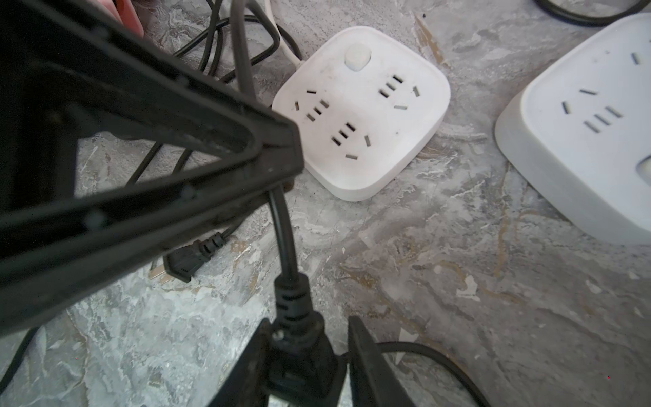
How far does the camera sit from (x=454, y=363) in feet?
0.425

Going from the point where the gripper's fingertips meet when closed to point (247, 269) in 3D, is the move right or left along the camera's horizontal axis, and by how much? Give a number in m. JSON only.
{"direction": "left", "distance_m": 0.049}

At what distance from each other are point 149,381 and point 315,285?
0.140 metres

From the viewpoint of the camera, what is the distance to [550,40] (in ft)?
0.527

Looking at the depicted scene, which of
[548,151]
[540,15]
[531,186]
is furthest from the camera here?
[540,15]

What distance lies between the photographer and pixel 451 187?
0.500ft

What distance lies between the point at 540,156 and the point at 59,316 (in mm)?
371

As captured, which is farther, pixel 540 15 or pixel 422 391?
pixel 540 15

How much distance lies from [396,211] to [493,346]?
8.7 cm

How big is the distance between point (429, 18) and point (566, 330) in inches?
8.59

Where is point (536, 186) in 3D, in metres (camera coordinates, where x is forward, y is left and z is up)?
(0.137, -0.135, 0.008)

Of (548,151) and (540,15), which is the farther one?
(540,15)

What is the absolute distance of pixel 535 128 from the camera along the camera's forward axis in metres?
0.121

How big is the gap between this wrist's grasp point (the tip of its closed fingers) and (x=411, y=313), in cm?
7.6

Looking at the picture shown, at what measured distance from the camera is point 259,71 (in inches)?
8.40

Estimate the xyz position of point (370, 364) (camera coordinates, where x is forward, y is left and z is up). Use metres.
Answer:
(0.068, -0.017, -0.046)

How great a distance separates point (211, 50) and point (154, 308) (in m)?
0.231

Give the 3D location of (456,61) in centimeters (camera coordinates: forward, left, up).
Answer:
(17.2, -11.0, 9.8)

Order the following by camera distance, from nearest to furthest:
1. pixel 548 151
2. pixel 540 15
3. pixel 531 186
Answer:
pixel 548 151 → pixel 531 186 → pixel 540 15

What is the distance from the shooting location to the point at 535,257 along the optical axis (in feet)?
0.436

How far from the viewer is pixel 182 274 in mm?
165

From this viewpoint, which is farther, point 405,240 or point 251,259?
point 251,259

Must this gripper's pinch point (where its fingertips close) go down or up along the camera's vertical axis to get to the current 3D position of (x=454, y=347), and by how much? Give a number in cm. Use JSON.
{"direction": "down", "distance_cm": 2.8}

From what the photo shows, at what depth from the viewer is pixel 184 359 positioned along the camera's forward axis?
0.538 ft

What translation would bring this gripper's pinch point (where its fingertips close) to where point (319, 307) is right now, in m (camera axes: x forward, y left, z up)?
(0.057, -0.004, -0.016)

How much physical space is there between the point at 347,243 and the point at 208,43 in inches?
9.09

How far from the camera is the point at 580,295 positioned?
4.90 inches
